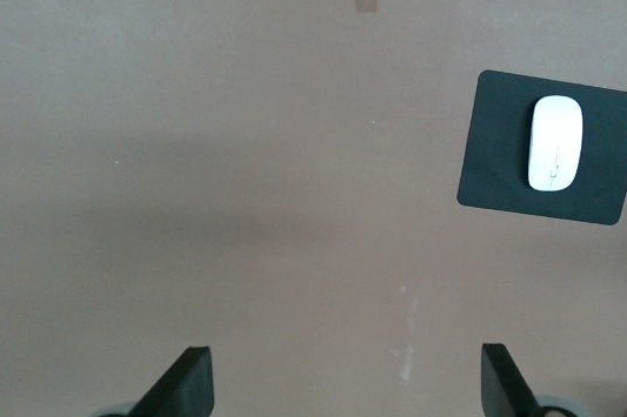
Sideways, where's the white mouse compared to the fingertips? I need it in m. Around 0.216 m to the right.
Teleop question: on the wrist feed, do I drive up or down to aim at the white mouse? That's a move up.
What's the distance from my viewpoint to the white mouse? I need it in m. The depth is 0.519 m.
